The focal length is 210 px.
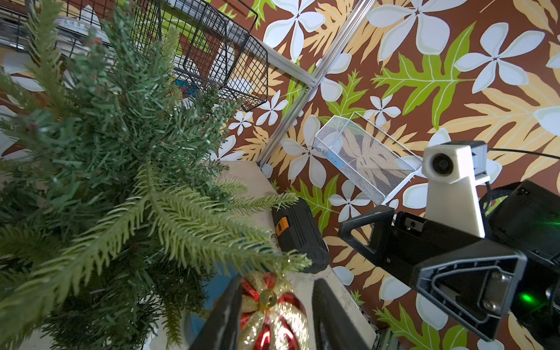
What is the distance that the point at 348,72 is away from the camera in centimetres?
72.7

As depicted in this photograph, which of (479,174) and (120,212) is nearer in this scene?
(120,212)

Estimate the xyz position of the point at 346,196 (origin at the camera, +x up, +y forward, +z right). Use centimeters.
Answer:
(-7.0, 75.0, 23.6)

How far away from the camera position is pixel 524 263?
0.494 feet

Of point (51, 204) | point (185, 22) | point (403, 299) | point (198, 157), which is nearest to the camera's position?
point (51, 204)

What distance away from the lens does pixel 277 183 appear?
942 mm

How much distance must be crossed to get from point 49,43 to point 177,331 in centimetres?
22.3

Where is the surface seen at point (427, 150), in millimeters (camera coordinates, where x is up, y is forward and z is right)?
(23, 213, 148)

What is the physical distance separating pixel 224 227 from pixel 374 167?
25.88 inches

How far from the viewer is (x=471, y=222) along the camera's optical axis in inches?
7.80

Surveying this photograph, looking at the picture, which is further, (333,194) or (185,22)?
(333,194)

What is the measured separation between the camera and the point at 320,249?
646 millimetres

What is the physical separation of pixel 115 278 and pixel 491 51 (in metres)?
0.806

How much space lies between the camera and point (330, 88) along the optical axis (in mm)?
770

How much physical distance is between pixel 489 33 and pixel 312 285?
2.483 ft

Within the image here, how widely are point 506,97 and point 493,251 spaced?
21.78 inches

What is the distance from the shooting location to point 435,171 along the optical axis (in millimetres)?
210

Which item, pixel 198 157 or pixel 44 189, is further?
pixel 198 157

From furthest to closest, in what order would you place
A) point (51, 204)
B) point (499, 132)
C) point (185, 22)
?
point (499, 132)
point (185, 22)
point (51, 204)

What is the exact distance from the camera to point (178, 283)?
192 millimetres

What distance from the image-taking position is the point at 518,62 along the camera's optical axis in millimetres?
481

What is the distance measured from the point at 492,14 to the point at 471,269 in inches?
26.28

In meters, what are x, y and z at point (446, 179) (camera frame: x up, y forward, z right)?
(-0.004, 0.202, 0.159)
